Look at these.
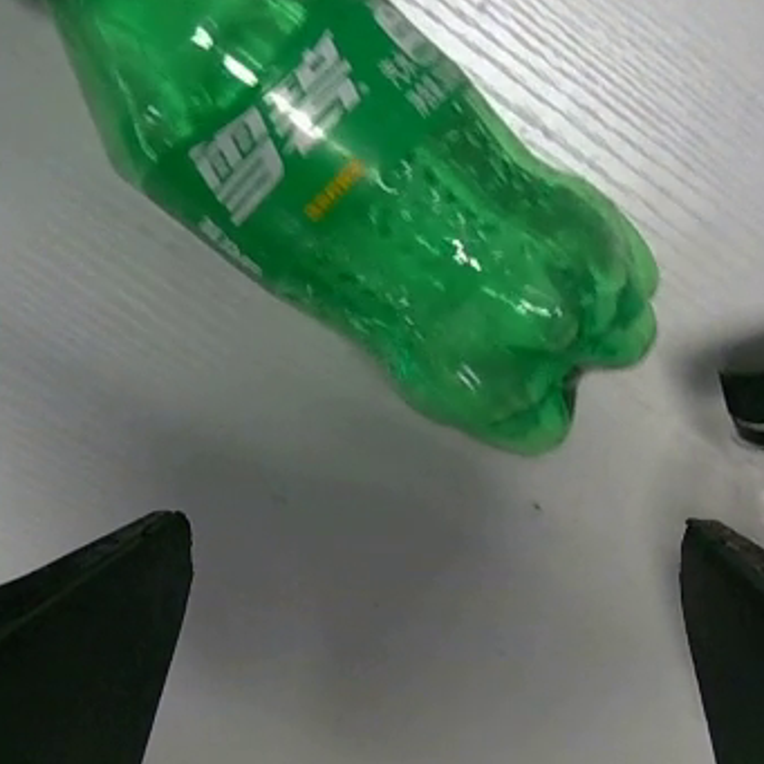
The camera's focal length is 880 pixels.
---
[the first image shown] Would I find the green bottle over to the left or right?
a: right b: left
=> b: left
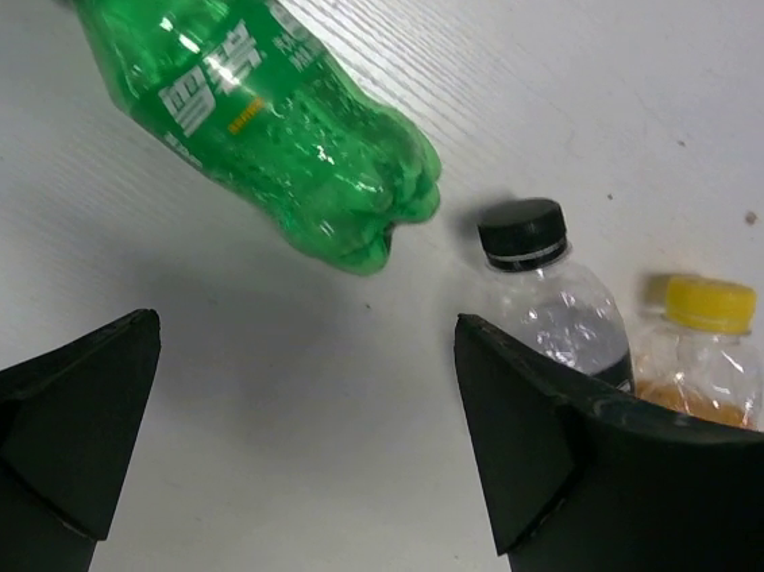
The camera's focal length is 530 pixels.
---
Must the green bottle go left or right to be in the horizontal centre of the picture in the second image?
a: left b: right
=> b: right
